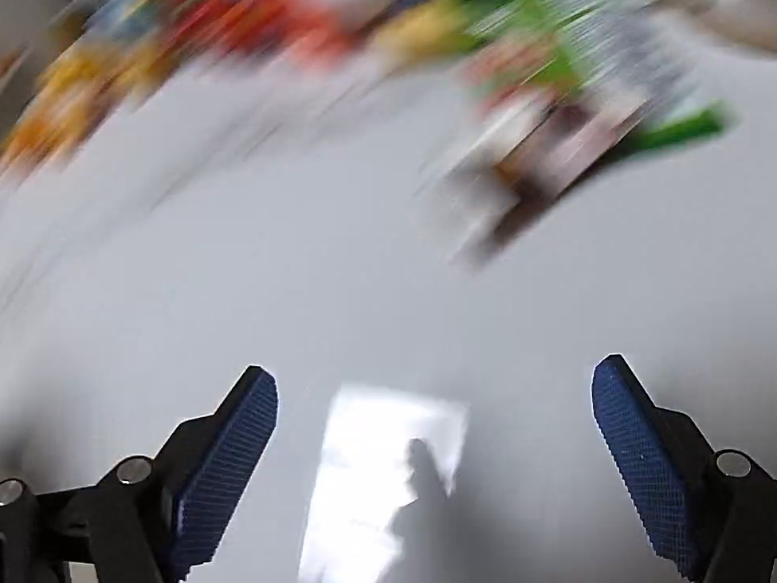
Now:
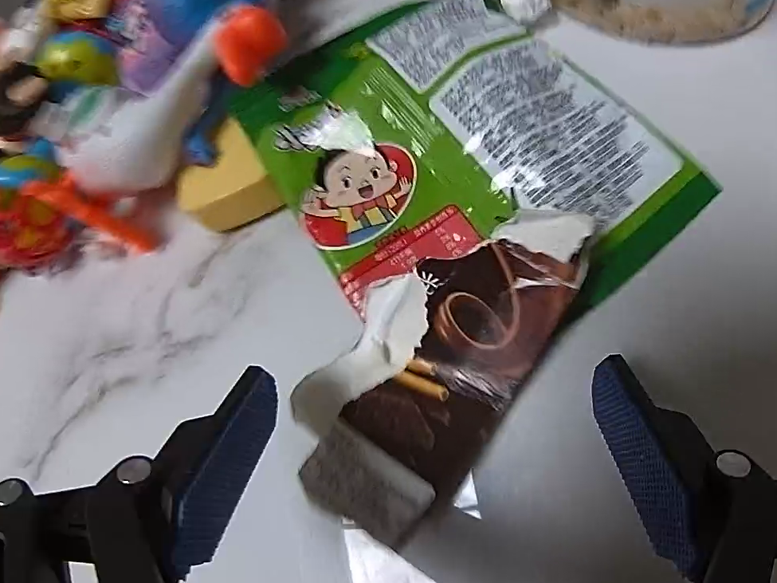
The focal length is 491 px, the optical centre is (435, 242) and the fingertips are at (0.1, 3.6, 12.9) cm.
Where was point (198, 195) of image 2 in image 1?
[387, 41]
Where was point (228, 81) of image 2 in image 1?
out of view
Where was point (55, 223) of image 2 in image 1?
[257, 31]
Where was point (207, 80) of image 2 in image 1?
out of view
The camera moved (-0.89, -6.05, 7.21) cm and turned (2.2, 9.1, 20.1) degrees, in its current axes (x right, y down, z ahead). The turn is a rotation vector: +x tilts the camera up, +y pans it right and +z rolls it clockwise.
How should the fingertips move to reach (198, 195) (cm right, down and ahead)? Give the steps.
In image 1: (387, 41)
Lens distortion: too large to triangulate
Depth by eye ≈ 16.7 cm
Right of the camera ≈ -8.8 cm
Down from the camera ≈ -1.7 cm
Offset = (right, down, depth) − fingertips = (-8.8, -1.7, 16.7) − (0.1, 3.6, 12.9) = (-8.9, -5.3, 3.8) cm
Between the fingers? no
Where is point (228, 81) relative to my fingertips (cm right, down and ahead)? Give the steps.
In image 1: out of view, so can't triangulate
Depth by eye ≈ 17.3 cm
Right of the camera ≈ -8.1 cm
Down from the camera ≈ -6.3 cm
Offset = (right, down, depth) − fingertips = (-8.1, -6.3, 17.3) − (0.1, 3.6, 12.9) = (-8.2, -9.9, 4.4) cm
Between the fingers? no
